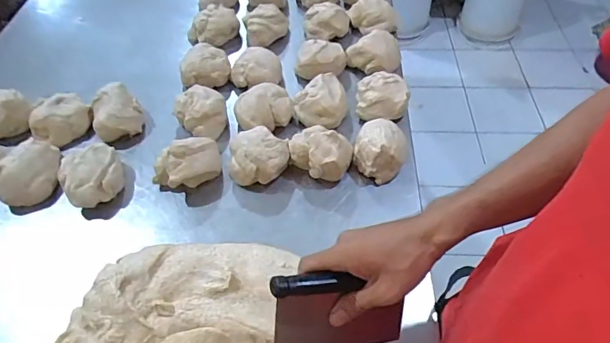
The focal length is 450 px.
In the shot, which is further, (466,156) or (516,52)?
(516,52)

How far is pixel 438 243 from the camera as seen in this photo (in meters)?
0.430

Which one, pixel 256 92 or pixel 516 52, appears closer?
pixel 256 92

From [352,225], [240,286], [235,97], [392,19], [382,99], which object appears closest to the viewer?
[240,286]

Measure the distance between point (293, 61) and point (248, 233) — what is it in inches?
17.87

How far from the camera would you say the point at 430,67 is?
1.982m

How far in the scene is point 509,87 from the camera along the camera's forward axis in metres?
1.956

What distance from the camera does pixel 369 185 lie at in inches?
27.73

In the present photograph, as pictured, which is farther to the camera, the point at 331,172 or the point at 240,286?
the point at 331,172

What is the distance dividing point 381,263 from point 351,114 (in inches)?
17.21

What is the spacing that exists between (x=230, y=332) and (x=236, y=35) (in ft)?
2.136

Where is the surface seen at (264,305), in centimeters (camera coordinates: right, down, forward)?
(-4.9, 16.1, 53.8)

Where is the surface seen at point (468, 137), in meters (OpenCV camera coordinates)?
(0.657, -0.137, 1.803)

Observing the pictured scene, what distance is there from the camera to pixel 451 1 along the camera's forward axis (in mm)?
2200

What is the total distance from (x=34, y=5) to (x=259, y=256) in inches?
52.06

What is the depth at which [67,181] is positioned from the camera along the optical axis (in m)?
0.665

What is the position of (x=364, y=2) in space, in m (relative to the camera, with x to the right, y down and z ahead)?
(0.123, -0.351, 0.928)

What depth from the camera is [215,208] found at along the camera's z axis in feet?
2.259

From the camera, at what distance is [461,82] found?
197.8cm

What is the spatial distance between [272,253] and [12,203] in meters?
0.418

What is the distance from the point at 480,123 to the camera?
1843 millimetres

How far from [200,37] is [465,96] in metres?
1.357

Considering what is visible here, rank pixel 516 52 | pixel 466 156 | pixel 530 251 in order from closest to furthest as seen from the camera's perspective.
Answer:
pixel 530 251 < pixel 466 156 < pixel 516 52
